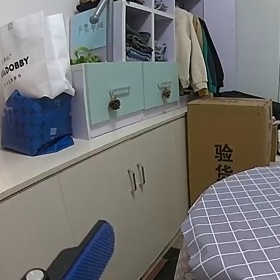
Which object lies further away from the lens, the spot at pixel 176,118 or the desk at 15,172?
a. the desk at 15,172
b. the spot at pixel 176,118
b

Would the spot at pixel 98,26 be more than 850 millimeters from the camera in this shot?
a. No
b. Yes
b

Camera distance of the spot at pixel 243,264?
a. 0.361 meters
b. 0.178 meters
a

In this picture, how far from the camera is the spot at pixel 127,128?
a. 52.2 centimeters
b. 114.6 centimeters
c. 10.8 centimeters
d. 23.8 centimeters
b

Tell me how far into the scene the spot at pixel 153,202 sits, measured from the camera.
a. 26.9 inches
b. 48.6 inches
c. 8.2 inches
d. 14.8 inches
b

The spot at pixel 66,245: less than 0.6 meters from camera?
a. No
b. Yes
a

